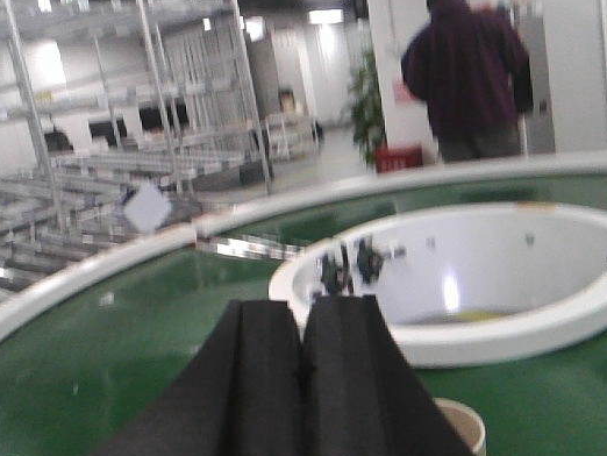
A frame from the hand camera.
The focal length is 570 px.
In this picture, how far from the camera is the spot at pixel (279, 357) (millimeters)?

102

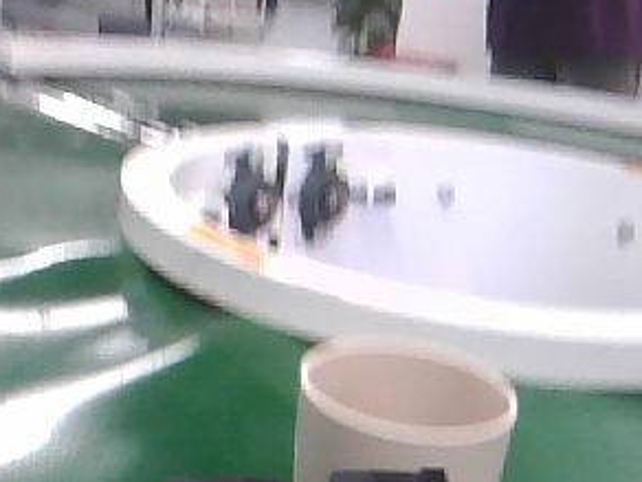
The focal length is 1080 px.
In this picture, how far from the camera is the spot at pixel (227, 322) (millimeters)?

687

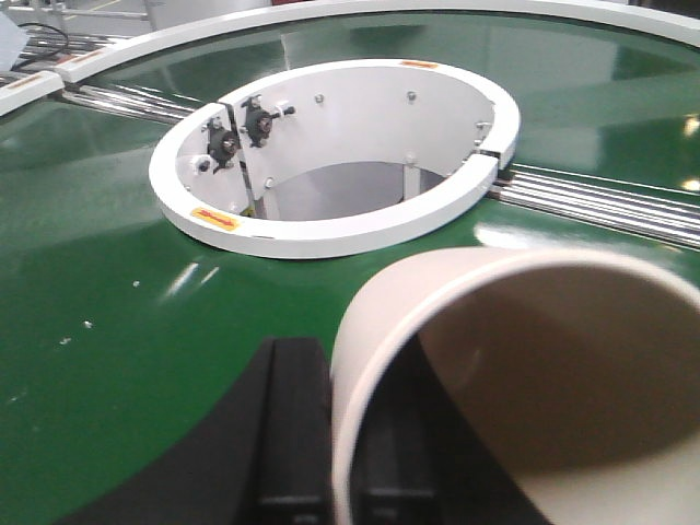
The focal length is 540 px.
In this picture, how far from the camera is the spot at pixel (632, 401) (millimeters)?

123

